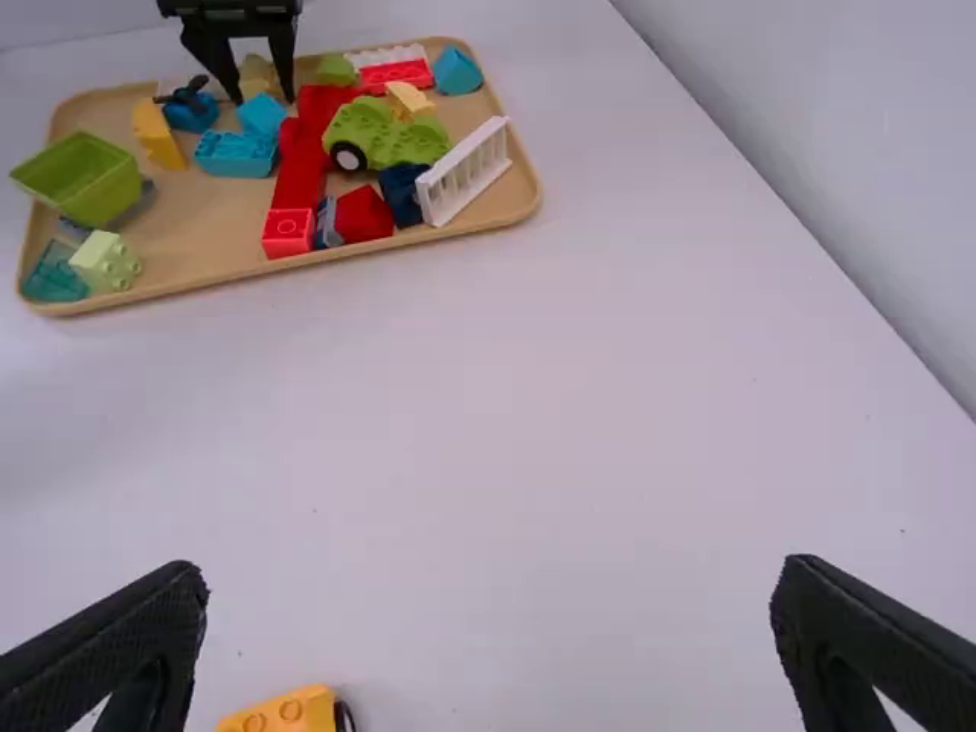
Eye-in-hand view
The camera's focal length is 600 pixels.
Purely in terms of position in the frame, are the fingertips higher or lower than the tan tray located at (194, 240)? Lower
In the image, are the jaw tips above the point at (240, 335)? No
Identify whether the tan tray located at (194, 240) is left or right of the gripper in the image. Left
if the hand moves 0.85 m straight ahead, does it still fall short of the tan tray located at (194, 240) No
